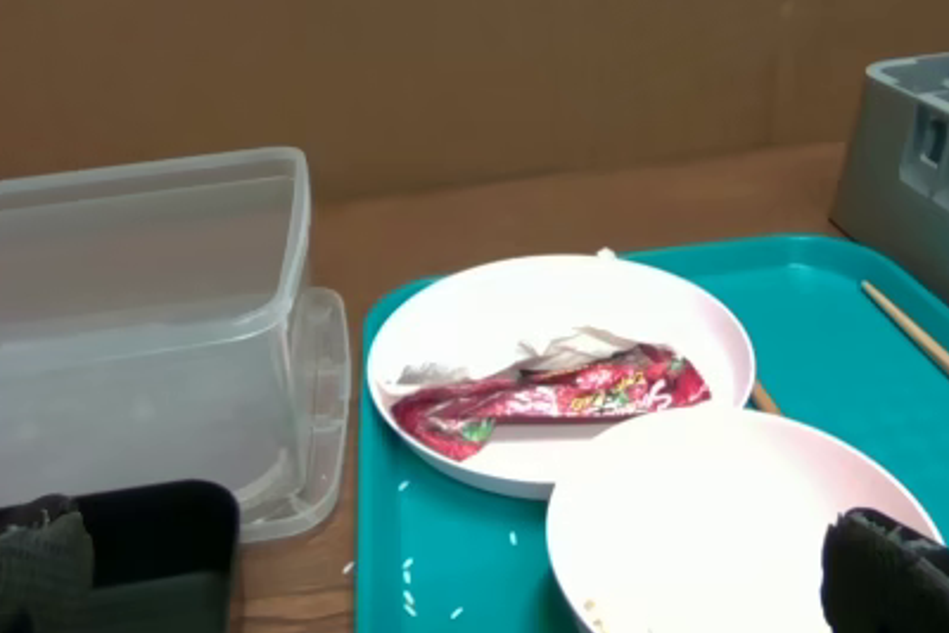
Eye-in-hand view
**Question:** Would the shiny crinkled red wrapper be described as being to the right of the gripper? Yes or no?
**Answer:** yes

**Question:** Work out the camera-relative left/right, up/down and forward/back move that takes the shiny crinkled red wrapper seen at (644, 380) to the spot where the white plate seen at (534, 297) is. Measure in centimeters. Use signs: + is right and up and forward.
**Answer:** -4.0, 3.4, 9.5

